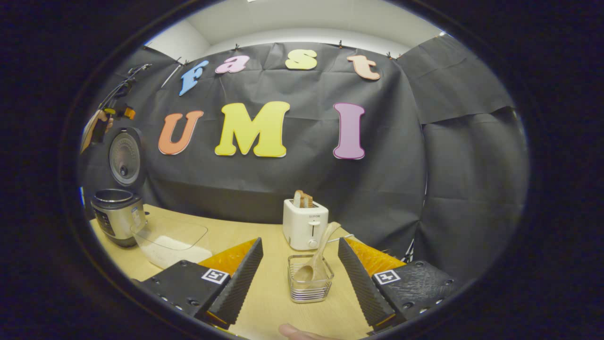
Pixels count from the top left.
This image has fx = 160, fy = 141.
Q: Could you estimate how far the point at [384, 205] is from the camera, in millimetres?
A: Estimated at 665 mm.
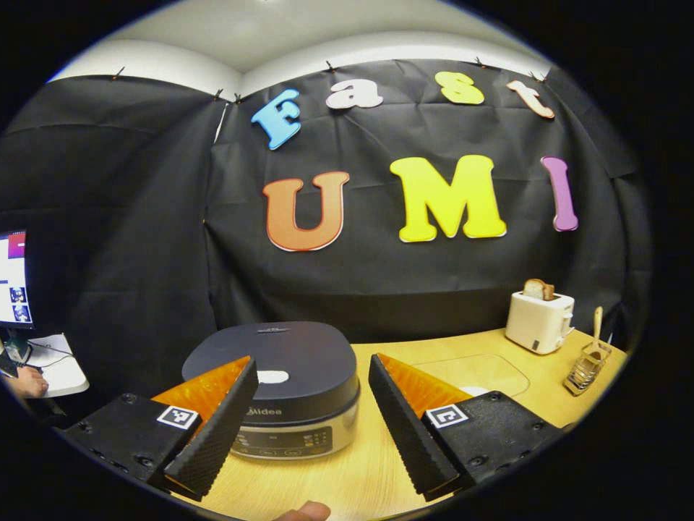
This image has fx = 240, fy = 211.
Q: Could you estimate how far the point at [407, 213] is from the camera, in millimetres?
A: Estimated at 627 mm.
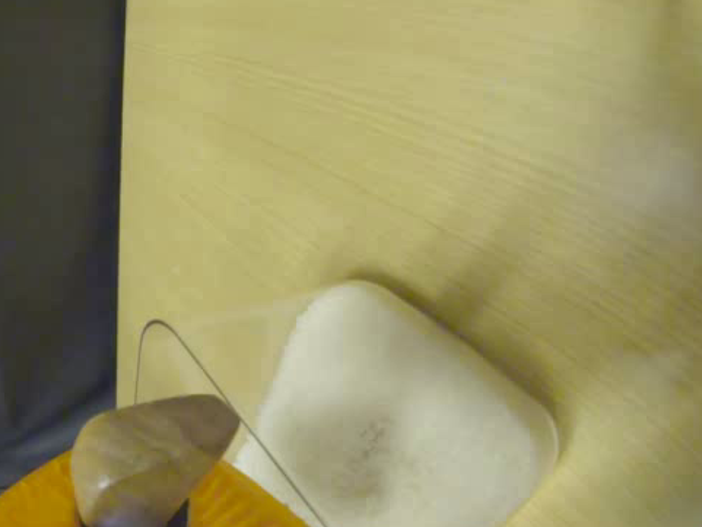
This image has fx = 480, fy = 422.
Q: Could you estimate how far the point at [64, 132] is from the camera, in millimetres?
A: Estimated at 426 mm.
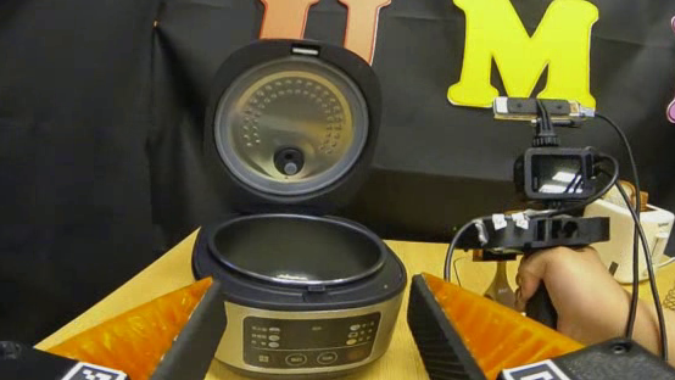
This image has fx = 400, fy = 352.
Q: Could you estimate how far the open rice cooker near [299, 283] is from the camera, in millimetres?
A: Estimated at 306 mm.
